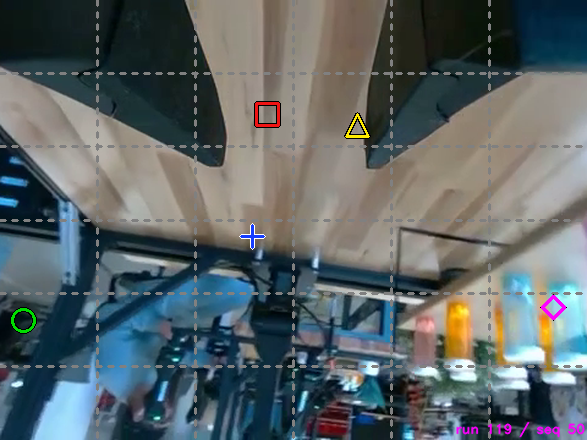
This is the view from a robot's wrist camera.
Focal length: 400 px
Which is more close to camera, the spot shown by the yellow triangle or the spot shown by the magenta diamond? the spot shown by the magenta diamond
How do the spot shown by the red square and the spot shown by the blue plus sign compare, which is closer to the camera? the spot shown by the red square
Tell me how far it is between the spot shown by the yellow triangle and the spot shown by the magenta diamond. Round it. about 9 inches
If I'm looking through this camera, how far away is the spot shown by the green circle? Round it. about 181 inches
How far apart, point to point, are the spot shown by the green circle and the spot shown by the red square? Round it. about 208 inches
